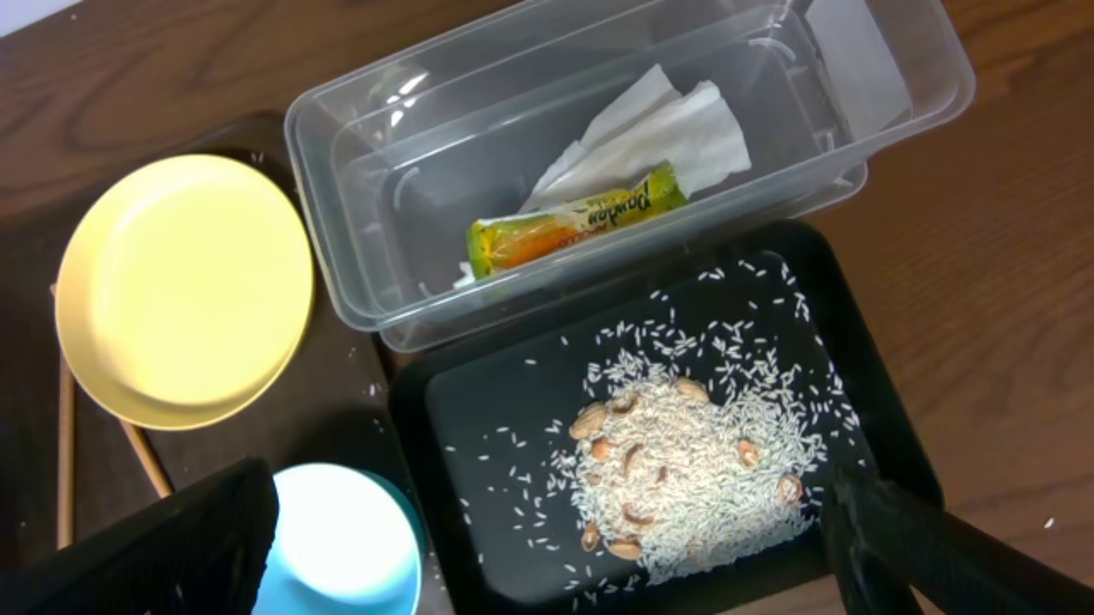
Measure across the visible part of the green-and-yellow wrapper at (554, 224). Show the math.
True span ≈ 13.2 cm
Opposite edges: (468, 253), (676, 184)
Span in pixels = √((676 − 468)² + (253 − 184)²) = 219 px
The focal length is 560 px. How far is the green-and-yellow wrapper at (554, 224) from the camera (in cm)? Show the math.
Distance from the camera = focal length × true span ÷ span in pixels = 560 × 13.2 ÷ 219 = 33.8 cm
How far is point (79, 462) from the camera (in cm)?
38.1
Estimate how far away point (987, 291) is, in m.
0.334
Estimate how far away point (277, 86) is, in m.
0.401
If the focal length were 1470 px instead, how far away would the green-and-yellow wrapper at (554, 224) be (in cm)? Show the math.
Distance from the camera = focal length × true span ÷ span in pixels = 1470 × 13.2 ÷ 219 = 88.6 cm
